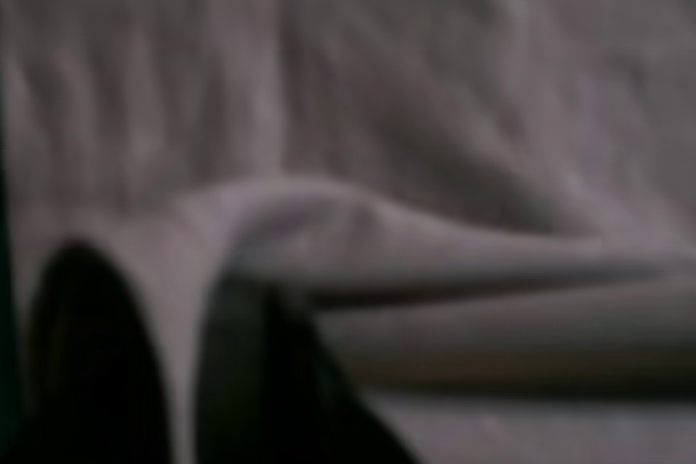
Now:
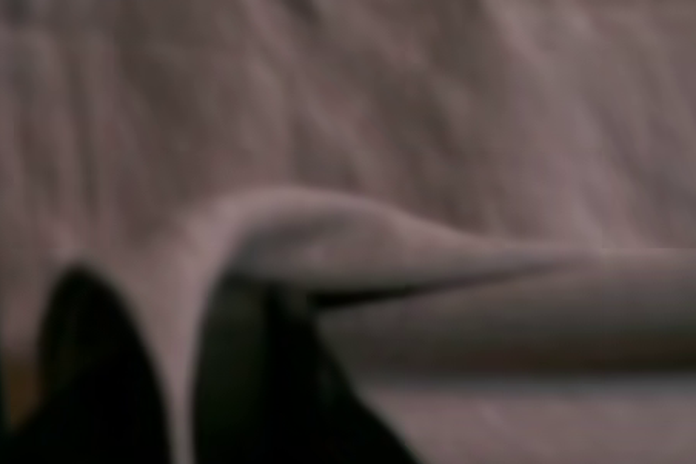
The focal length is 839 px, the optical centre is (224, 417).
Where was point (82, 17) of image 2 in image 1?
out of view
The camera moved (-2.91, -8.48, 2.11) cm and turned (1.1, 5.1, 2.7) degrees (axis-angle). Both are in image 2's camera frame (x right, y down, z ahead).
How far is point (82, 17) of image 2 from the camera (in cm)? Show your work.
Same point in image 1: out of view, so can't triangulate
Depth by eye: about 14.7 cm
